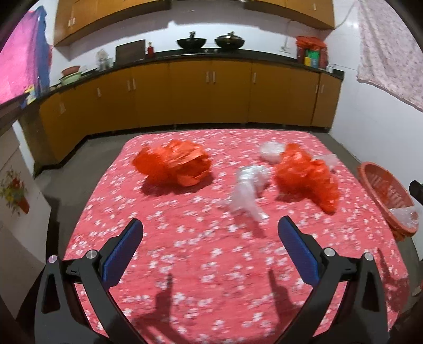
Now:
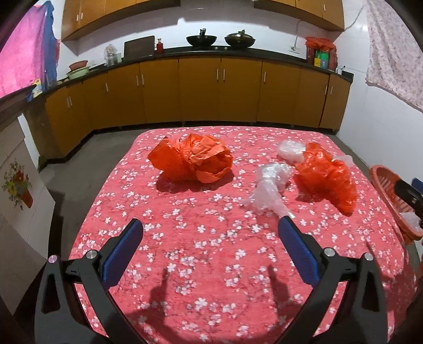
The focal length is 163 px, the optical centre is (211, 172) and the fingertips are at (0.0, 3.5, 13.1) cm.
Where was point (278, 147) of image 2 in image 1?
[260, 148]
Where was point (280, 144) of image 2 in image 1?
[262, 146]
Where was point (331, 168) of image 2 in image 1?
[310, 168]
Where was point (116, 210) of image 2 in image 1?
[106, 213]
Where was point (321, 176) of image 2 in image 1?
[298, 176]
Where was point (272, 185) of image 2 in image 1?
[248, 186]
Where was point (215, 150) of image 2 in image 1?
[194, 155]
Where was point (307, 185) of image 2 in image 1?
[288, 185]
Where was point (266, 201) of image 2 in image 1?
[241, 202]
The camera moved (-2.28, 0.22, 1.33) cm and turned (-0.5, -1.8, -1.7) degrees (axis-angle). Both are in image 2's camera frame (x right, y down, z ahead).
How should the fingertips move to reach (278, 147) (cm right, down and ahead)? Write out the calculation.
Match in image 1: (260, 148)
Lens distortion: too large to triangulate
Estimated depth ≈ 29.7 cm
Right of the camera ≈ 13.2 cm
Down from the camera ≈ -4.9 cm
From the fingertips = (right, down, depth) - fingertips = (13.2, -4.9, 29.7) - (0.0, 3.5, 13.1) = (13.2, -8.4, 16.6) cm
Between the fingers? no
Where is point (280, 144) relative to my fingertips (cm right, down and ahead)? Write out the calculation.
Match in image 1: (262, 146)
Lens distortion: too large to triangulate
Estimated depth ≈ 29.6 cm
Right of the camera ≈ 13.6 cm
Down from the camera ≈ -5.4 cm
From the fingertips = (right, down, depth) - fingertips = (13.6, -5.4, 29.6) - (0.0, 3.5, 13.1) = (13.6, -8.9, 16.5) cm
Between the fingers? no
